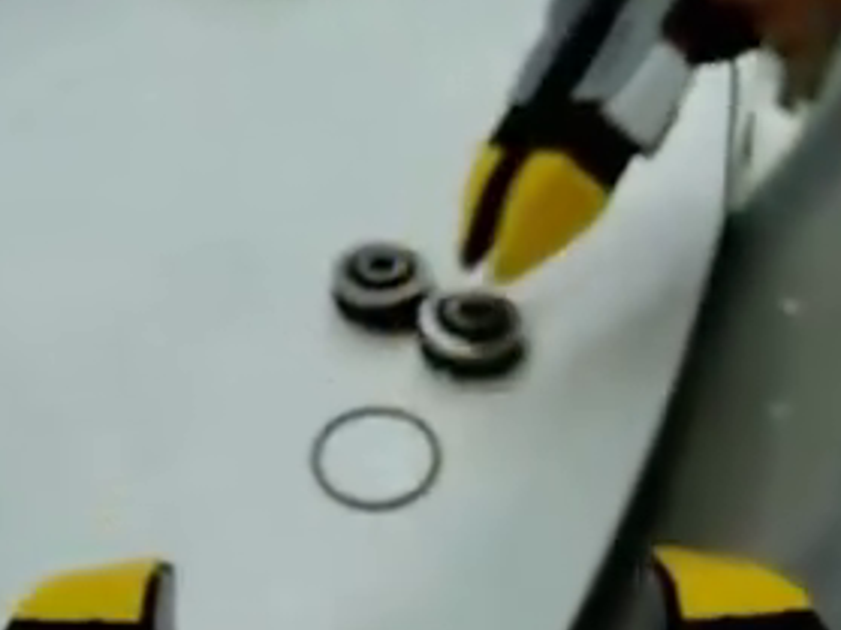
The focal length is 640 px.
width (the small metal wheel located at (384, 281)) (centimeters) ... 3.9
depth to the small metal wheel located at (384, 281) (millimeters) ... 266
